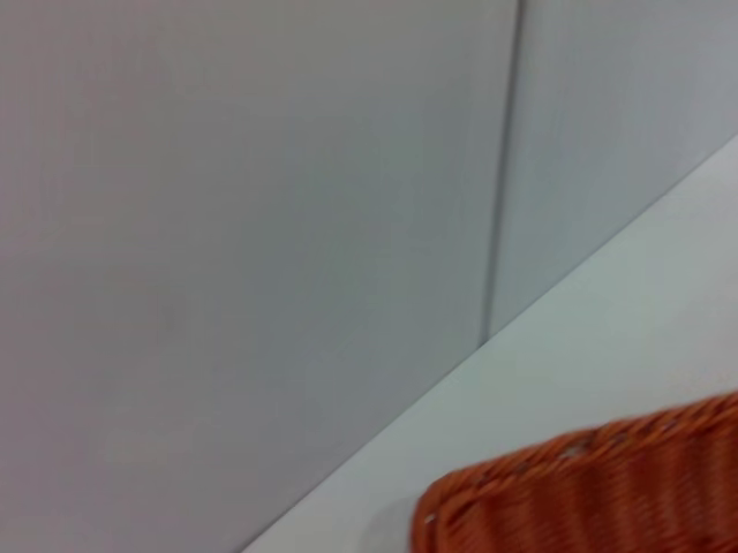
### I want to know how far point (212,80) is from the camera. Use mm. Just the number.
226

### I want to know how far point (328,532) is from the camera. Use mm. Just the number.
410

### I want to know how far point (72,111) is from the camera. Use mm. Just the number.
193

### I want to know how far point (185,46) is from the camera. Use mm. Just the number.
213

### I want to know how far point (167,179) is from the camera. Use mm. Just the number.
232

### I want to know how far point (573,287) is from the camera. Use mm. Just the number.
535

